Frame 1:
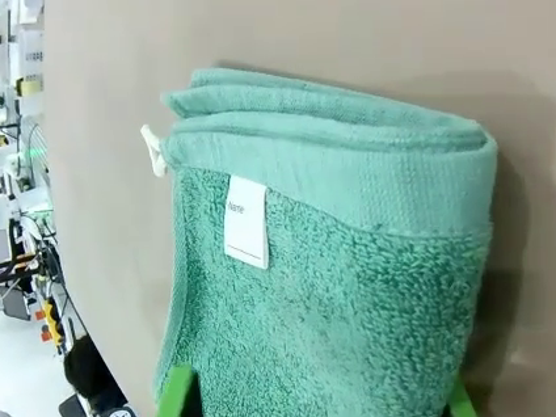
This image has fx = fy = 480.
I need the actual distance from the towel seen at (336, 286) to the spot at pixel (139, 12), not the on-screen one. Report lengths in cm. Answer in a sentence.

Measured in 3D, the distance from the towel seen at (336, 286) to the spot at pixel (139, 12) is 25.5 cm.

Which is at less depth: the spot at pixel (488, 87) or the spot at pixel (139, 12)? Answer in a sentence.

Of the spot at pixel (488, 87) and the spot at pixel (139, 12), the shallower in depth is the spot at pixel (488, 87).

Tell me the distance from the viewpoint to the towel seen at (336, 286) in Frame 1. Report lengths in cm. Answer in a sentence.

The towel seen at (336, 286) in Frame 1 has a depth from the camera of 12.5 cm.

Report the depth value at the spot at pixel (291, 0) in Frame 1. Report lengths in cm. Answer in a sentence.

In camera coordinates, the spot at pixel (291, 0) in Frame 1 has a depth of 17.3 cm.

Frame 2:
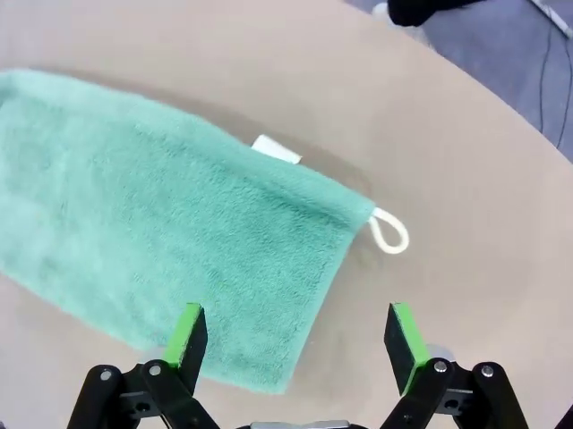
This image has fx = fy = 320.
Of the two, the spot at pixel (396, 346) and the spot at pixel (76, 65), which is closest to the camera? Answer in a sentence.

In the comparison between the spot at pixel (396, 346) and the spot at pixel (76, 65), the closer to the camera is the spot at pixel (396, 346).

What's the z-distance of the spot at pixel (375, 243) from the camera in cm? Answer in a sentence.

In camera coordinates, the spot at pixel (375, 243) has a depth of 22.2 cm.

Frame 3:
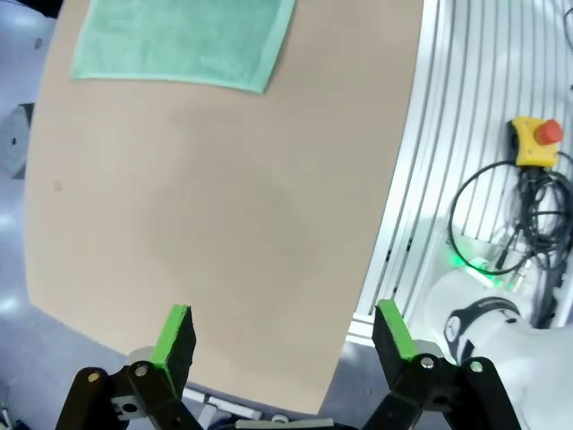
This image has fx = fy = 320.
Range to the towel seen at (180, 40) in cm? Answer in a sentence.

Looking through the camera, the towel seen at (180, 40) is about 37.9 cm away.

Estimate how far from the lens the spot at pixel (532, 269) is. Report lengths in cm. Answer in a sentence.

Measured from the camera, the spot at pixel (532, 269) is 44.9 cm away.

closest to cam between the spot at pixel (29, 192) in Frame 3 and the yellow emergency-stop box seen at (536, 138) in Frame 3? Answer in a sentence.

The nearer to the camera, of the spot at pixel (29, 192) in Frame 3 and the yellow emergency-stop box seen at (536, 138) in Frame 3, is the yellow emergency-stop box seen at (536, 138) in Frame 3.

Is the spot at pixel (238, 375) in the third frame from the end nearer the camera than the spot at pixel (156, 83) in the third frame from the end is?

Yes.

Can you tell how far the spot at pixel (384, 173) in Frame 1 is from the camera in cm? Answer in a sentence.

The camera's distance to the spot at pixel (384, 173) in Frame 1 comes out to 10.5 cm.

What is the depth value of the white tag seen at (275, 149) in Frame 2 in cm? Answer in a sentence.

The distance from the camera to the white tag seen at (275, 149) in Frame 2 is 20.9 cm.

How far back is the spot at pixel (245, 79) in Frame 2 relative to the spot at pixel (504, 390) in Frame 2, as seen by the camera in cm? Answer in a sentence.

The distance from the camera to the spot at pixel (245, 79) in Frame 2 exceeds that to the spot at pixel (504, 390) in Frame 2 by 12.9 cm.

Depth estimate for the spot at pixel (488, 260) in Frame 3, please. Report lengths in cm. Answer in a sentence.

The range from the camera to the spot at pixel (488, 260) in Frame 3 is 48.2 cm.

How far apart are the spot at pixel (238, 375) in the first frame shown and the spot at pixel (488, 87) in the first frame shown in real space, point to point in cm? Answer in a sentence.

The Euclidean distance from the spot at pixel (238, 375) in the first frame shown to the spot at pixel (488, 87) in the first frame shown measures 14.9 cm.

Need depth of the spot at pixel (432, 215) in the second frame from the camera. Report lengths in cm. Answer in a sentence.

Seen from the camera, the spot at pixel (432, 215) in the second frame lies at a depth of 21.9 cm.

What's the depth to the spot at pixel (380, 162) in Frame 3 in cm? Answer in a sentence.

The spot at pixel (380, 162) in Frame 3 lies at roughly 37.3 cm from the camera.

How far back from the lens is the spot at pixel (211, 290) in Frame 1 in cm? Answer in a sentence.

From where the picture was taken, the spot at pixel (211, 290) in Frame 1 is about 20.9 cm away.

